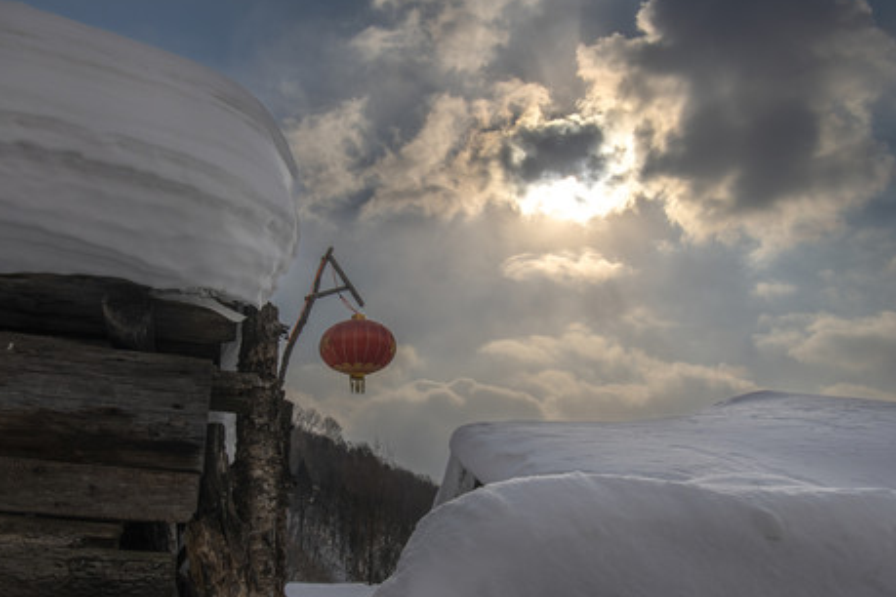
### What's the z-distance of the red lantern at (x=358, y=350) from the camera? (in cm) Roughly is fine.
399 cm.

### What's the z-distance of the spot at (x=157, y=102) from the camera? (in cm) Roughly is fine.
122 cm.

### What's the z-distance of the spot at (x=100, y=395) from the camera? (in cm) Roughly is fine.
123 cm.

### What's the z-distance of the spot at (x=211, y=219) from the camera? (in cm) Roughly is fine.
122 cm.

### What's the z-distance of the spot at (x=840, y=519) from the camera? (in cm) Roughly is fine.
128 cm.

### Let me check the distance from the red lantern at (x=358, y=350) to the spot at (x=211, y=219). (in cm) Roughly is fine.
280 cm.

